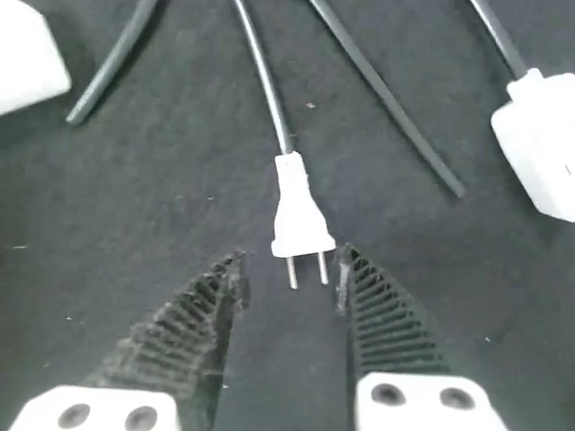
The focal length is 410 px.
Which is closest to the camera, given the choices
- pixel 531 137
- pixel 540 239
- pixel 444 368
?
pixel 444 368

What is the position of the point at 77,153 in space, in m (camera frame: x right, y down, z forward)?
(-0.078, -0.021, 0.155)

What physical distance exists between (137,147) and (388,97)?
9.8 centimetres

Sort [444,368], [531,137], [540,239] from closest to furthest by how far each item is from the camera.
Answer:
[444,368] < [531,137] < [540,239]

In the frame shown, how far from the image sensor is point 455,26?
156mm

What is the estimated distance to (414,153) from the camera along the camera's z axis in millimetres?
164

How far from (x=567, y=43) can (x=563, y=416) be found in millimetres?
167

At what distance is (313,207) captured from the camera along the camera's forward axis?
0.526ft

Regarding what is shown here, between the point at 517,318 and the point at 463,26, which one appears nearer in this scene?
the point at 463,26

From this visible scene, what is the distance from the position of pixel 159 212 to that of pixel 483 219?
0.435 feet

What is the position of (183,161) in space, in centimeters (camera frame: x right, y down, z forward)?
(-3.8, -1.9, 15.8)

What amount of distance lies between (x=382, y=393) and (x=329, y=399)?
0.114 m

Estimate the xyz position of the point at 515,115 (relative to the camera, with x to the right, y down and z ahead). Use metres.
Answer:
(0.086, -0.035, 0.151)

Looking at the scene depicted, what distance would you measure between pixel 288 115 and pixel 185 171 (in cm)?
4.6

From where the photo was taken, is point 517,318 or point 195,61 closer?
point 195,61

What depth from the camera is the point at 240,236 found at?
0.543ft

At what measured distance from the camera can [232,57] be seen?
0.152m

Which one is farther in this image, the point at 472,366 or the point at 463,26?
the point at 472,366

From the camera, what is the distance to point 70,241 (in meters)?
0.161

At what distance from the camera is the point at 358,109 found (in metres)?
0.159

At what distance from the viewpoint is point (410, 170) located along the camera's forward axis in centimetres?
16.5

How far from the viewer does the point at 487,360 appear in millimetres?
183

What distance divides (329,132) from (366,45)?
0.114 feet
